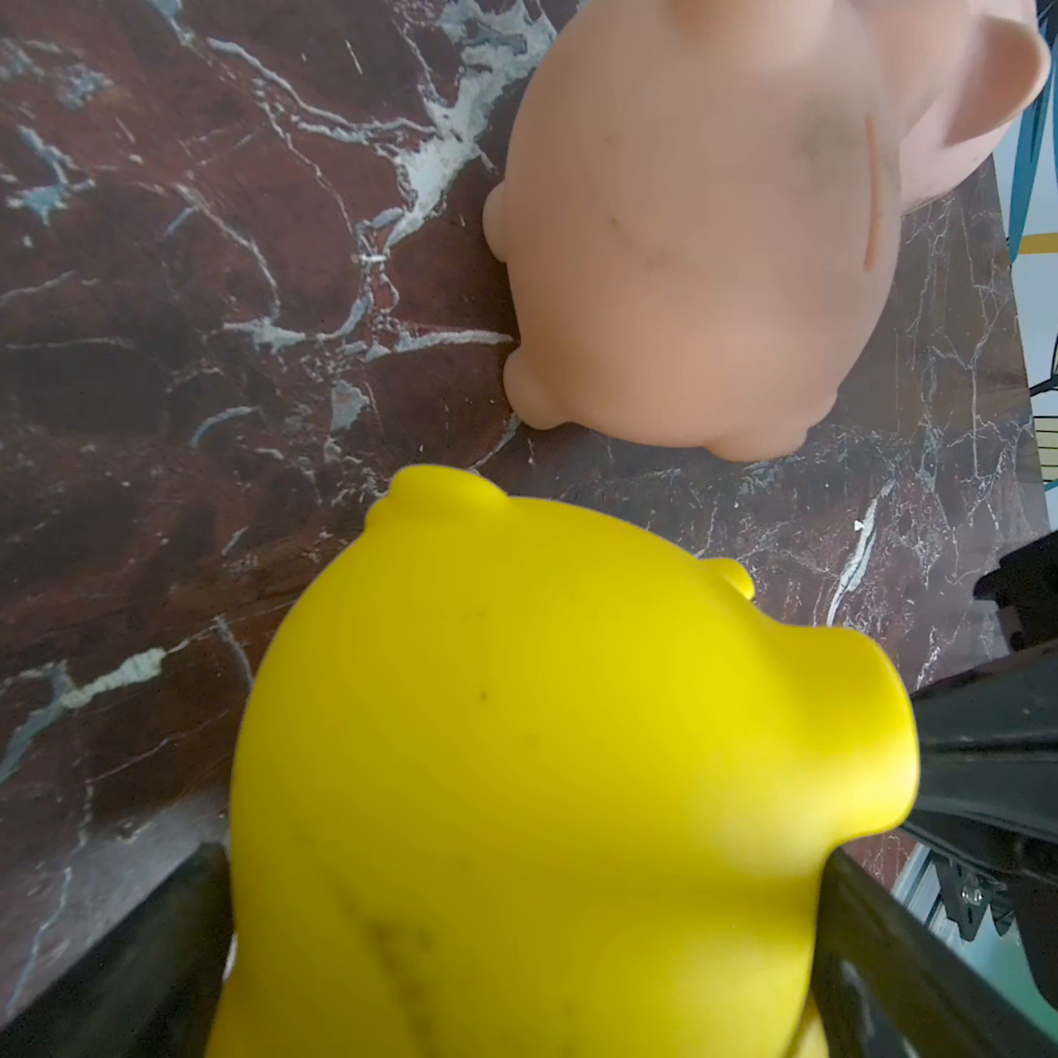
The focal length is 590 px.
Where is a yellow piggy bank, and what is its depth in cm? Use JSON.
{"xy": [556, 777], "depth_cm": 7.2}
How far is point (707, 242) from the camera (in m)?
0.128
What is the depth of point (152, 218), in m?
0.140
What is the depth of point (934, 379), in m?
0.411
